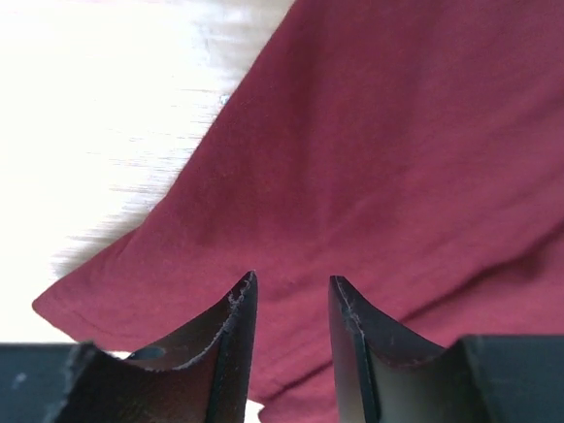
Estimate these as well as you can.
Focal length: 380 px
<question>Please check if the fingers are aligned to the dark maroon cloth t-shirt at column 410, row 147 within 3.6 cm.</question>
<answer>No</answer>
<question>fingertips to the dark maroon cloth t-shirt, forward component along the approach axis only in cm? A rough figure will do.</question>
<answer>Approx. 3 cm</answer>
